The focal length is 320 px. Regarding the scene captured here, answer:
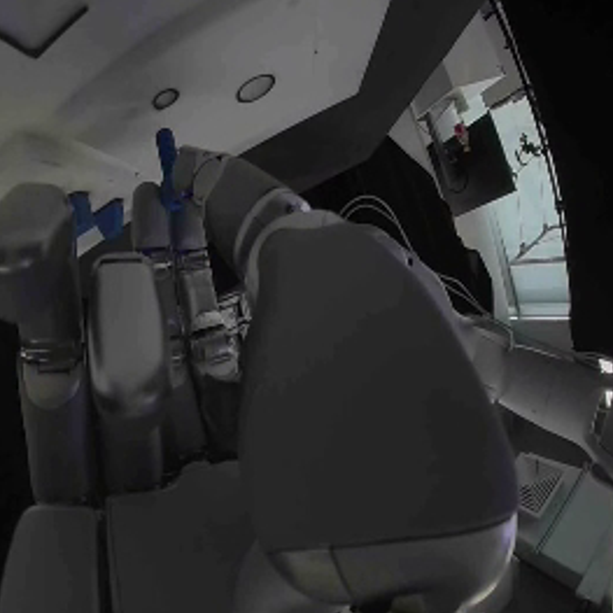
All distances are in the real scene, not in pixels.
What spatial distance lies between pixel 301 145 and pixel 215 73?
0.705ft

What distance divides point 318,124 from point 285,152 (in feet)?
0.156

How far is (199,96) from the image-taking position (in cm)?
13.0

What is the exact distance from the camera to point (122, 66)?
0.085 m

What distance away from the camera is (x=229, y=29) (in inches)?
3.82

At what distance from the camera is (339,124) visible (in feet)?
1.037

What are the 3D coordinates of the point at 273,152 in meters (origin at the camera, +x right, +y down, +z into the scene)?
(-0.031, -0.121, 0.293)

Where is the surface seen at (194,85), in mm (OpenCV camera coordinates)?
(-48, -79, 119)

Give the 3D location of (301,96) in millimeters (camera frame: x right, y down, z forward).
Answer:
(-1, -114, 195)

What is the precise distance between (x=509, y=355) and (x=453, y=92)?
1324mm

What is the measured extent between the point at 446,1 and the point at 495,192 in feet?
5.421

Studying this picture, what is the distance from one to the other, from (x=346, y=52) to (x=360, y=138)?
0.907ft

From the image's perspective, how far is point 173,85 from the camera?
11.1 cm

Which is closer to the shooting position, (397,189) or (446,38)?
(446,38)

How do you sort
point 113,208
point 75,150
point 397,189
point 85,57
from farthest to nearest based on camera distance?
point 397,189 → point 113,208 → point 75,150 → point 85,57

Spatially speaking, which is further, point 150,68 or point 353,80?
point 353,80

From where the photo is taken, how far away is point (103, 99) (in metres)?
0.095

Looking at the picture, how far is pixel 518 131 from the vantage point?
2722mm

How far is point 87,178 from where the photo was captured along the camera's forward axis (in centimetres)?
13.8

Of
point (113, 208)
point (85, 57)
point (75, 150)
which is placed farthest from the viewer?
point (113, 208)

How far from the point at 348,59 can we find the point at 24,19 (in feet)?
0.609

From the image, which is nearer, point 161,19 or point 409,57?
point 161,19

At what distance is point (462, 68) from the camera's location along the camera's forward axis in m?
1.322
